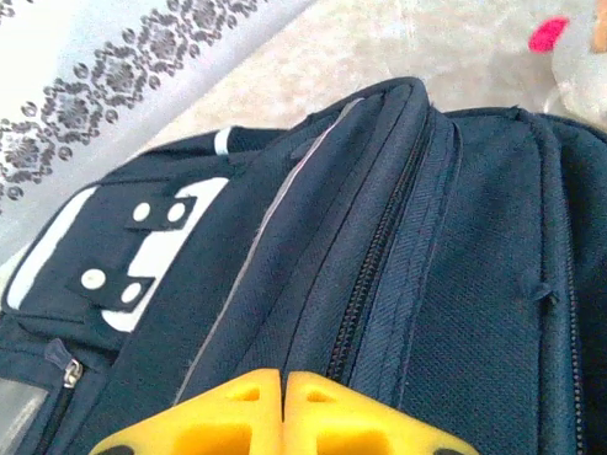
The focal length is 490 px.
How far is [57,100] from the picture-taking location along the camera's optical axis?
436 millimetres

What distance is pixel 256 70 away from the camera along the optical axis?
0.552 metres

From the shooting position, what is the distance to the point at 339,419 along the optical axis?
0.072 meters

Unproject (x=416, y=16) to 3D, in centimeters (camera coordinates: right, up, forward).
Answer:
(12.9, 24.0, 55.2)

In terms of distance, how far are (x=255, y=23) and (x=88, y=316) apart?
40.9cm

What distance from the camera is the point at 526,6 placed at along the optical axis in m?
0.523

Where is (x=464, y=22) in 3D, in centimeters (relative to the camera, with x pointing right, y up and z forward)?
(17.4, 22.2, 52.7)

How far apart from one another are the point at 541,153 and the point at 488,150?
0.019 metres

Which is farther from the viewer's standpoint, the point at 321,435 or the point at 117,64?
the point at 117,64

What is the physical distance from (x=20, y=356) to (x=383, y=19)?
0.499 m

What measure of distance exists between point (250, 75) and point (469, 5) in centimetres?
25.7

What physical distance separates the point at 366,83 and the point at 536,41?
157 millimetres

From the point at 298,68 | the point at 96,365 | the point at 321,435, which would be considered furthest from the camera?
the point at 298,68

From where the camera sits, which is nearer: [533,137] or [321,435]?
[321,435]

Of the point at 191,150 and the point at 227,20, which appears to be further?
the point at 227,20

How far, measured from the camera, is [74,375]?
0.295 meters

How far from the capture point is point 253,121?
0.500 metres

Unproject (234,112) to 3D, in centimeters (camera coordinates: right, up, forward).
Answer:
(-7.4, 12.3, 51.5)

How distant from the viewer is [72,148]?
466mm

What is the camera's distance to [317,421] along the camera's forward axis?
72mm

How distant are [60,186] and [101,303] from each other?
218 mm

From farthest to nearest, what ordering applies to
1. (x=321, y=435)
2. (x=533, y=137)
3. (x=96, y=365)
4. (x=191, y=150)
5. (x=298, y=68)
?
(x=298, y=68)
(x=191, y=150)
(x=96, y=365)
(x=533, y=137)
(x=321, y=435)

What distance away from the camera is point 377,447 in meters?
0.073
